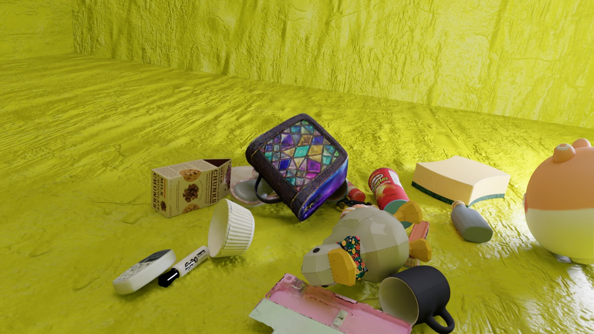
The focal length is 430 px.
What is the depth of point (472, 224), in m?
1.059
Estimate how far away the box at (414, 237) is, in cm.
94.2
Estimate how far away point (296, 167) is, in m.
0.964
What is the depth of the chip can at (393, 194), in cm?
111.2
